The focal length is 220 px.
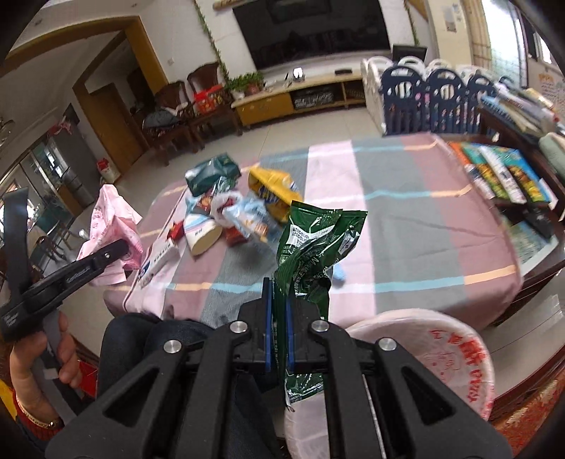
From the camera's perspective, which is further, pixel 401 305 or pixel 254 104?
pixel 254 104

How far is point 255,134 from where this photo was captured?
2.227 metres

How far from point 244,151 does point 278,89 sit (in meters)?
0.796

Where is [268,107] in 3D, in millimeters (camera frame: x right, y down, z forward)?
(-124, -1320, 2104)

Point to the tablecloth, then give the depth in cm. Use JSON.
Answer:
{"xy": [405, 212], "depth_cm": 36.5}

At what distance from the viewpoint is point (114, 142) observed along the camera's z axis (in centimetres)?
322.9

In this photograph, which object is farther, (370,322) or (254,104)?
(254,104)

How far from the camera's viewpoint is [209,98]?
6.728 feet

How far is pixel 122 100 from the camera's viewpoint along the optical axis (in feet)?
10.344

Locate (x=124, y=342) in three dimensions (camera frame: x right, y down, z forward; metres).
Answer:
(-0.255, 0.186, 0.252)

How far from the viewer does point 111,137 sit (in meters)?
3.136

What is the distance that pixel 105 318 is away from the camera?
103.7cm

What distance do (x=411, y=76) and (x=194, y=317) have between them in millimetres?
1738

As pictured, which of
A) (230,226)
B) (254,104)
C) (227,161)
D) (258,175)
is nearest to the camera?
(258,175)

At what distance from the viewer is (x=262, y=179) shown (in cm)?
36.6

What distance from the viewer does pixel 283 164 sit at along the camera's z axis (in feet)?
2.004

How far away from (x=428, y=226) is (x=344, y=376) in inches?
14.63

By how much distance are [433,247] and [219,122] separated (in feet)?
9.737
